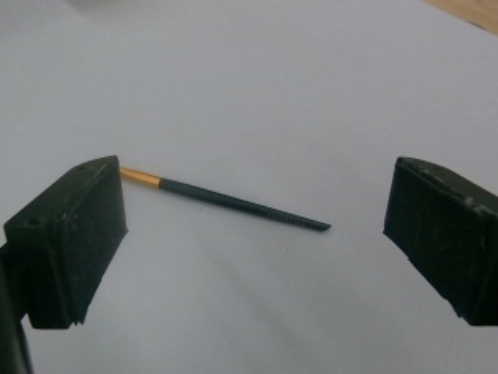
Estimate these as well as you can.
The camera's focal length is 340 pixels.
What's the camera's distance to the pencil at (235, 201)? In cm, please.

21.2

What's the camera's distance to the spot at (34, 44)? In cm, please.

28.8

What's the camera's distance to the spot at (454, 356)? In cm, please.

17.2

